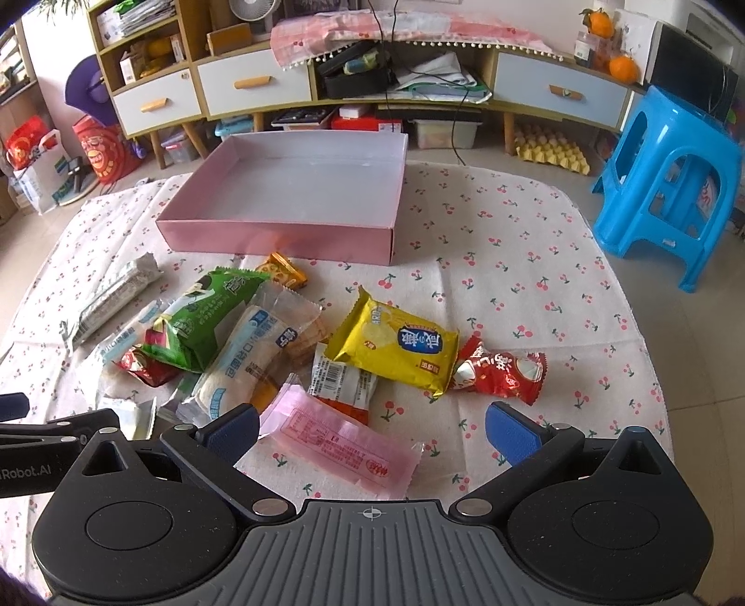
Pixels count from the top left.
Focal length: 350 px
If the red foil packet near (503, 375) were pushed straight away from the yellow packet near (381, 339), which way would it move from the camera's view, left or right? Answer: Right
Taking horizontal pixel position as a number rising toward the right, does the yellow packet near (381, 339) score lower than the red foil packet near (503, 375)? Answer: Yes
